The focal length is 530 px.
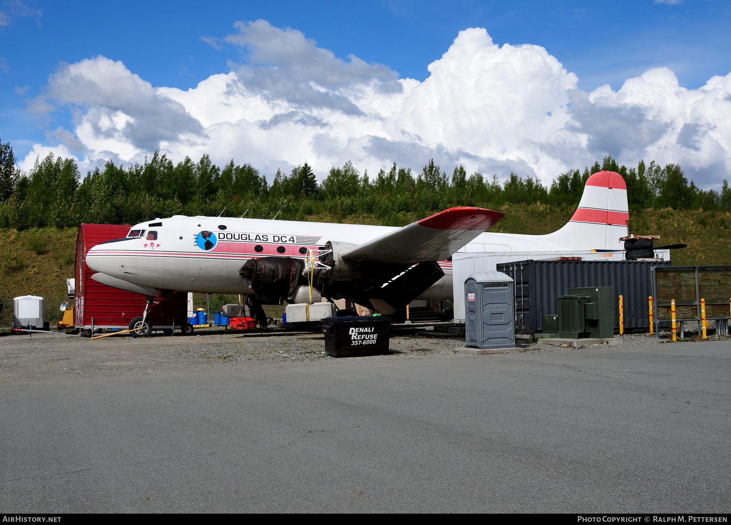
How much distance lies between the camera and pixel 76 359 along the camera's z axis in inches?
486

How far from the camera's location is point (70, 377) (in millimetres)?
9750

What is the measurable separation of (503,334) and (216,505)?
10649 millimetres

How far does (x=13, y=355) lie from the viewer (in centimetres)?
1360

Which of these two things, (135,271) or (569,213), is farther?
(569,213)

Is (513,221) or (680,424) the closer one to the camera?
(680,424)

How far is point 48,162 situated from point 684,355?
62.9m

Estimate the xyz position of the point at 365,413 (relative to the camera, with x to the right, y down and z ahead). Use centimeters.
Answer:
(0, 172, 600)

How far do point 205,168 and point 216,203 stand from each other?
1211cm

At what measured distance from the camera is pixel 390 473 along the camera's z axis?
12.6ft

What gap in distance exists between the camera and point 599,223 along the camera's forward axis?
75.3ft

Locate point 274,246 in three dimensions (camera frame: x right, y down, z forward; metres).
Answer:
(-3.21, -0.56, 18.59)

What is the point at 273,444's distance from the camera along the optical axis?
4.69 metres

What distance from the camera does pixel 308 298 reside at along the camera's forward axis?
54.2 feet

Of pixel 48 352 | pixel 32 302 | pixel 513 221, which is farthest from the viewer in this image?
pixel 513 221

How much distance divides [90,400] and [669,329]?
17.8 metres

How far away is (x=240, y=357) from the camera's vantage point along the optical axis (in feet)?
40.6

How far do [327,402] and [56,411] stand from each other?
10.7 feet

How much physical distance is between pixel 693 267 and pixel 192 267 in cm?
1602

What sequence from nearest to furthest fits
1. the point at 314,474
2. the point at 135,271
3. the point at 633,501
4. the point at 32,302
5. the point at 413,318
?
the point at 633,501, the point at 314,474, the point at 135,271, the point at 32,302, the point at 413,318

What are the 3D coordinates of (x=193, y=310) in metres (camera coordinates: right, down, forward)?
(-10.78, 3.01, 33.09)

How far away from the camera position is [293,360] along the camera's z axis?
1195 centimetres
